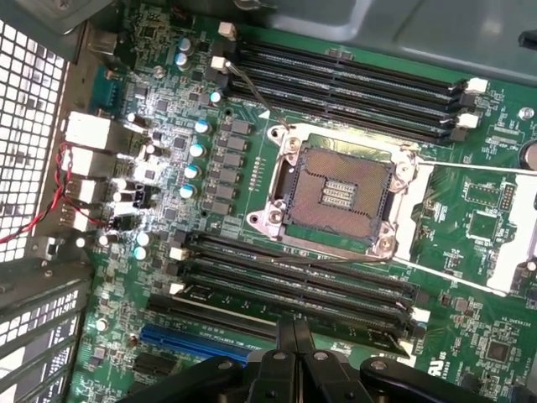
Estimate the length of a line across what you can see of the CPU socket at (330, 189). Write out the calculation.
True span ≈ 8.7 cm
Opposite edges: (273, 175), (412, 209)
Apparent span = √((412 - 273)² + (209 - 175)²) = 143 px
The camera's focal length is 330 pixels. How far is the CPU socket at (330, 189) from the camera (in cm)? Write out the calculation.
Distance = focal length × true span / apparent span = 330 × 8.7 / 143 = 20.1 cm
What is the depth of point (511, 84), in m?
0.200
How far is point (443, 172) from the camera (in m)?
0.204
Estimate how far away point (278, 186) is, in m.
0.210
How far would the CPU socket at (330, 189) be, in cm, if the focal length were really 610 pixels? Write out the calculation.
Distance = focal length × true span / apparent span = 610 × 8.7 / 143 = 37.1 cm
